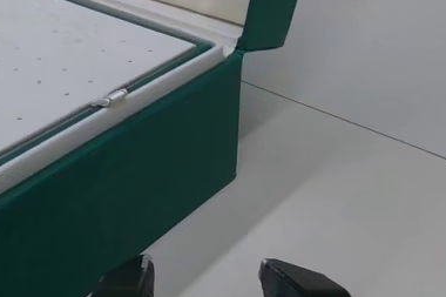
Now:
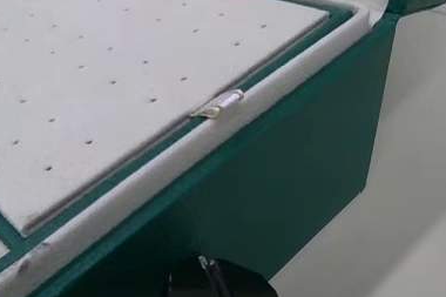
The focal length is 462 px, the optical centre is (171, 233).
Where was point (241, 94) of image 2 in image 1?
[126, 92]
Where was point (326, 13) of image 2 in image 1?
[194, 45]
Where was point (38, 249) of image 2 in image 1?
out of view
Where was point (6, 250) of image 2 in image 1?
out of view
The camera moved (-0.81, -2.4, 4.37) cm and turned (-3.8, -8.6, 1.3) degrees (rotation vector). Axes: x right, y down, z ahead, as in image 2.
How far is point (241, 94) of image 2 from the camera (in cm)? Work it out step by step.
In image 1: (126, 92)
Lens distortion: small
Without the rotation = (126, 92) rotated by (3.8, 8.6, -1.3) degrees = (192, 59)
Disparity in x = 192 - 241 = -49 px
Pixels from centre = 192 - 171 = 21 px
Depth = (focal length * move right - pixels from centre * move ahead) / disparity = (462 * (-0.81) - 21 * 4.37) / (-49) = (-374.22 - 91.77) / (-49) = -465.99 / (-49) = 9.5 cm
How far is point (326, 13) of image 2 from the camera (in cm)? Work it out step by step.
In image 1: (194, 45)
Lens distortion: small
Without the rotation = (194, 45) rotated by (3.8, 8.6, -1.3) degrees = (261, 3)
Disparity in x = 261 - 326 = -65 px
Pixels from centre = 261 - 171 = 90 px
Depth = (focal length * move right - pixels from centre * move ahead) / disparity = (462 * (-0.81) - 90 * 4.37) / (-65) = (-374.22 - 393.3) / (-65) = -767.52 / (-65) = 11.8 cm
